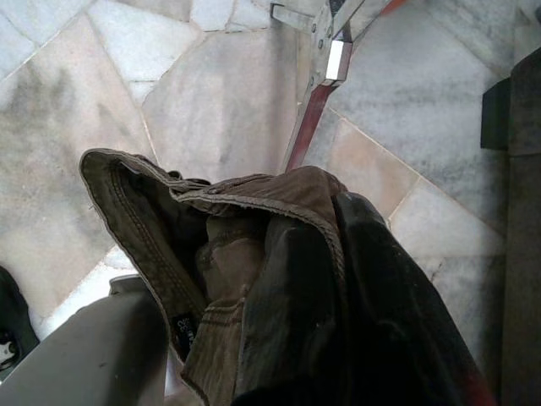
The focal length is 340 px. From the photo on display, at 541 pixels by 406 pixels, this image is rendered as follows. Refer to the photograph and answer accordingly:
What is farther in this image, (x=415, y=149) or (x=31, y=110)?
(x=415, y=149)

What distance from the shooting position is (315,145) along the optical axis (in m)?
0.652

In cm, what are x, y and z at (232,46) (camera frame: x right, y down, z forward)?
(-6.7, -28.1, 61.4)

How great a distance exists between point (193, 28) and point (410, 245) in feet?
1.943

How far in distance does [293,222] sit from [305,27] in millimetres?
625

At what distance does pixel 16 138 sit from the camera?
0.569m

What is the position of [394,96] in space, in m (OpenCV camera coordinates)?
(0.248, -0.212, 0.678)

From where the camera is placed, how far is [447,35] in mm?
695

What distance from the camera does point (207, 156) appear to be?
2.018 feet

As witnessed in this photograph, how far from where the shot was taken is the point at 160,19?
0.594 metres

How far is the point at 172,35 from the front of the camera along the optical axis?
0.598 m

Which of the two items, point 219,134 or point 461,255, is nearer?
point 219,134

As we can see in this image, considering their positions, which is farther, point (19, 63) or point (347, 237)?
point (19, 63)

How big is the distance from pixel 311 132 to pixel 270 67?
0.279m

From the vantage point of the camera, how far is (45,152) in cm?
57.7

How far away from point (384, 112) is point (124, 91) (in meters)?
0.487

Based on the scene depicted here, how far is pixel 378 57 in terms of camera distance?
0.667 m

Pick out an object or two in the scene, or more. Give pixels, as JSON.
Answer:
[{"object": "olive-brown garment", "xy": [253, 255]}]
